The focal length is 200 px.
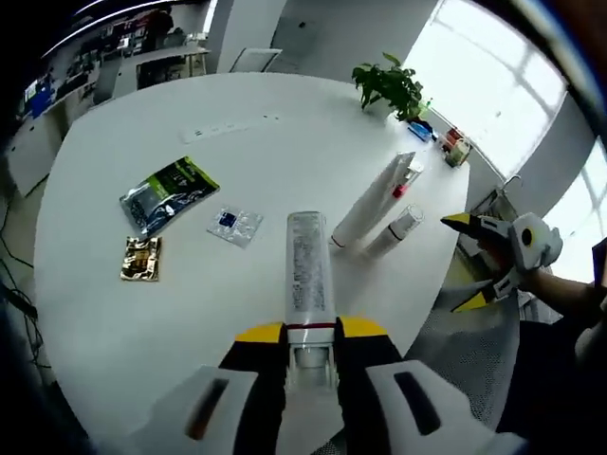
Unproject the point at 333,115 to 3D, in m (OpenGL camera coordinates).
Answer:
(0.097, 0.417, -0.660)

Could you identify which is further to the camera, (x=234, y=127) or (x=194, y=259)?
(x=234, y=127)

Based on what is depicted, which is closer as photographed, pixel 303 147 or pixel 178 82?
pixel 303 147

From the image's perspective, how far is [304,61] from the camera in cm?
232.1

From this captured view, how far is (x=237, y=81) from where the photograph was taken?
663mm

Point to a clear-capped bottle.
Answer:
(398, 227)

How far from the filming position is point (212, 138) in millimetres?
381

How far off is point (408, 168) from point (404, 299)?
21.6 cm

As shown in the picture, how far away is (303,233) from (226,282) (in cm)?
16.1

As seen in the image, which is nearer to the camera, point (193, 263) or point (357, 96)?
point (193, 263)

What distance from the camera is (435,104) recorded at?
1626mm

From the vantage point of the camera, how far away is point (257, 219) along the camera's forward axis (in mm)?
300

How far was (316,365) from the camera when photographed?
3.32 inches

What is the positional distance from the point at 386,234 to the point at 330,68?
2.974 metres

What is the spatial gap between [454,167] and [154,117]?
1.441 m

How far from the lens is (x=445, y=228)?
1.536 ft

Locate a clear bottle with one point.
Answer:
[309, 275]

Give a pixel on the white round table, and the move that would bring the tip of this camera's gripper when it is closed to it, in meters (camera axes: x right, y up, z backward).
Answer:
(285, 152), offset (-0.047, 0.216, -0.296)

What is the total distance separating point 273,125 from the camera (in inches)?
18.96

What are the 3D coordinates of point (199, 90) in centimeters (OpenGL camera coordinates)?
(-39.6, 50.2, -52.9)
